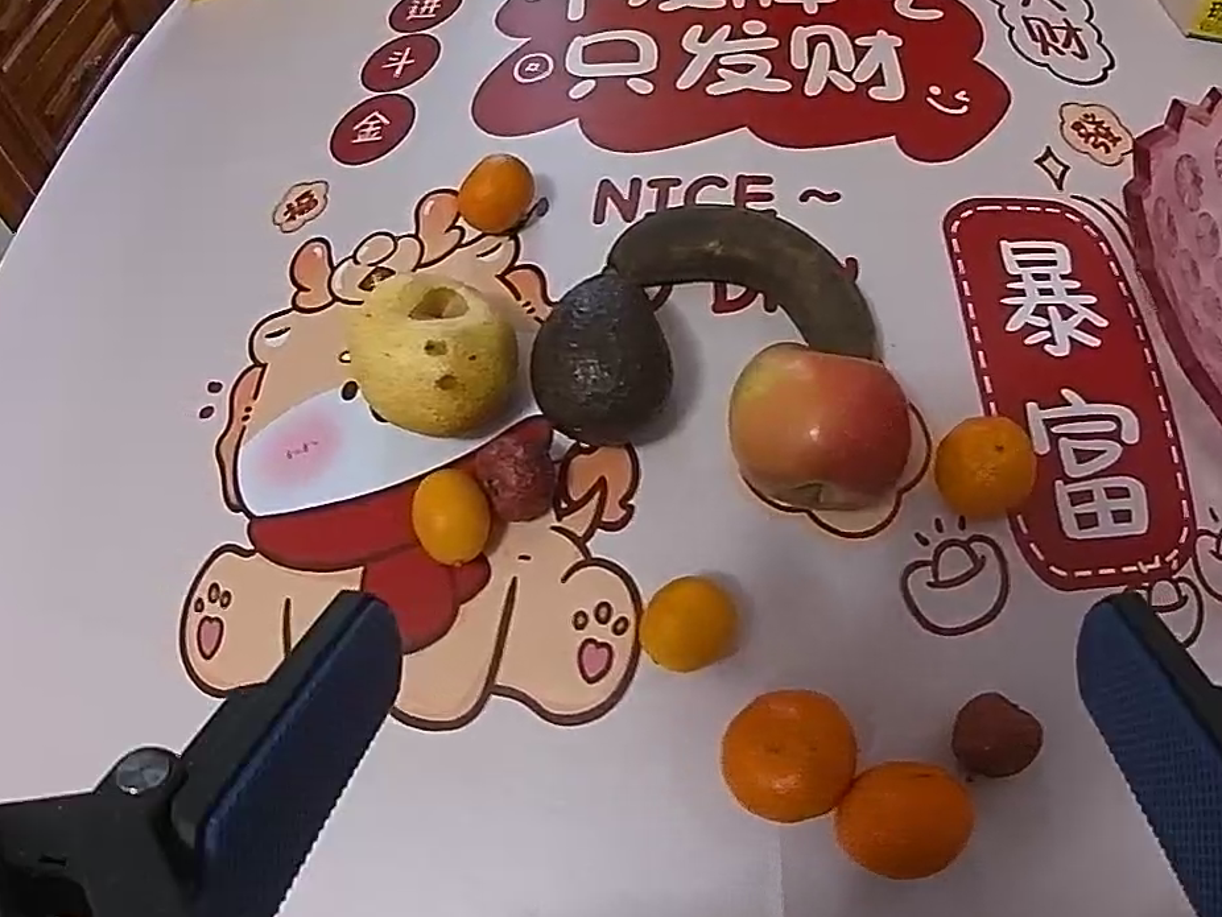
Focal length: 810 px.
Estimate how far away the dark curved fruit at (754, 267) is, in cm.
36.8
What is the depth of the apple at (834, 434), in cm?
29.2
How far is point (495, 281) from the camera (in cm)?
38.1
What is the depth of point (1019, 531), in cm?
31.3
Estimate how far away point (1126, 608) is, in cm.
9.9
